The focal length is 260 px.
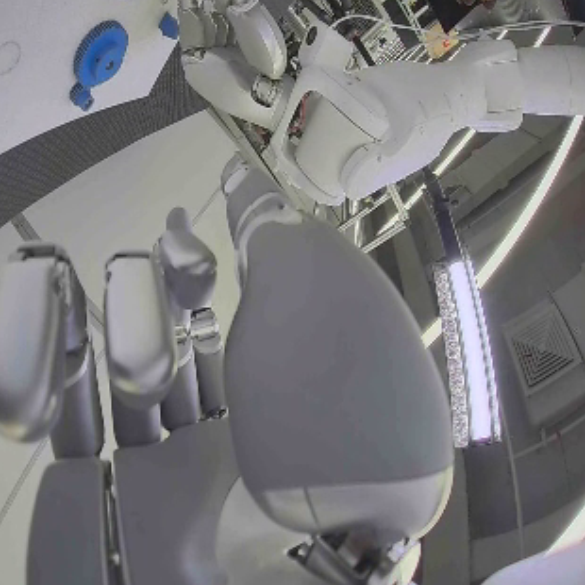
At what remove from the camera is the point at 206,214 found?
1354 millimetres

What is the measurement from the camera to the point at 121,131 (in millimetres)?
342

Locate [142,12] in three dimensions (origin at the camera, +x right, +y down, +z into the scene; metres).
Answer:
(-0.146, -0.237, 0.169)

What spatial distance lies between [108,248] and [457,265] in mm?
1281

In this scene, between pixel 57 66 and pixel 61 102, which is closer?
pixel 57 66

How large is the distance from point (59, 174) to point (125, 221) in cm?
85.9

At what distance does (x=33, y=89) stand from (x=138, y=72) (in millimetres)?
171

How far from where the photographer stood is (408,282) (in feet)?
9.35

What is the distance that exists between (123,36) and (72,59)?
5.5 cm

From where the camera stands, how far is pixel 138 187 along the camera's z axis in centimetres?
102.6

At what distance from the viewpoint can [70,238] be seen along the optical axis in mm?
772

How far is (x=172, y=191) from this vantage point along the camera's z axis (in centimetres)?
117.9

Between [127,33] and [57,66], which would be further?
[127,33]

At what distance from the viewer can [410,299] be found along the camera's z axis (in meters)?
2.79

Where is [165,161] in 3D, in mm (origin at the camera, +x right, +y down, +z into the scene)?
(-641, -540, 1122)

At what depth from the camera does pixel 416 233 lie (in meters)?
2.89

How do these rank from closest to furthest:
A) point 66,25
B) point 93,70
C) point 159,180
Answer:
point 66,25 → point 93,70 → point 159,180

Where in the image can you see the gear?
[100,51]
